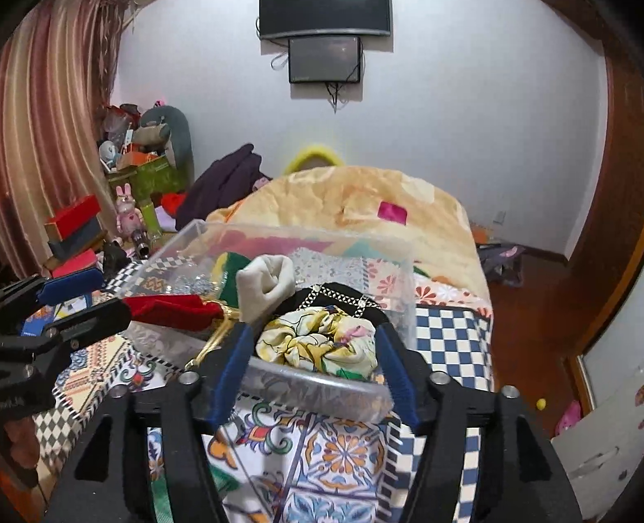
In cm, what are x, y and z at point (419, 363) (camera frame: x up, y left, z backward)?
(-3.6, -3.5, -8.0)

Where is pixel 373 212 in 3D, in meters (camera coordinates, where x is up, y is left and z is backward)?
(0.136, -0.143, -0.686)

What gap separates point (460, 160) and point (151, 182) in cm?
192.1

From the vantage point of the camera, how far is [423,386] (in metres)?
0.069

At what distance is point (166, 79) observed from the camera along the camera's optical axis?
1210 mm

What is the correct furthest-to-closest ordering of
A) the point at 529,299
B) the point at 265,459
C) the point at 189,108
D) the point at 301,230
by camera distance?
1. the point at 189,108
2. the point at 529,299
3. the point at 301,230
4. the point at 265,459

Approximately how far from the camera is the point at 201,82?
48.72 inches

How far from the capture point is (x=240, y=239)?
28.8 cm

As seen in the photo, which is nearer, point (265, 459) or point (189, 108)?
point (265, 459)

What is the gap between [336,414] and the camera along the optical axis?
17.0cm

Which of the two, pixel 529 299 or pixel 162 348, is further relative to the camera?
pixel 529 299

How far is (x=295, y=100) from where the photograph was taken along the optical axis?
1283 millimetres

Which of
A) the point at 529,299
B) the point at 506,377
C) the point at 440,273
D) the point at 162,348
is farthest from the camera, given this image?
the point at 529,299

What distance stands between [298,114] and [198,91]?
738mm

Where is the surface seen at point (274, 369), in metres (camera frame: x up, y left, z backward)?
(-0.063, 0.027, -0.138)

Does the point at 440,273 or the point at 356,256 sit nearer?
the point at 356,256

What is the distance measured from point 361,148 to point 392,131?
22.0cm

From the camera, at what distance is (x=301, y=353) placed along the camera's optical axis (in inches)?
5.66

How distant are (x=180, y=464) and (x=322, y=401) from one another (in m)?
0.131

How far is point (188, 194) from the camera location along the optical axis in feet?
2.736

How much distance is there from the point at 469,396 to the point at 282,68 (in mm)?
1637

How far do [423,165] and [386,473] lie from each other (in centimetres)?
156.1

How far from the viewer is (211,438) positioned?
15.4 cm
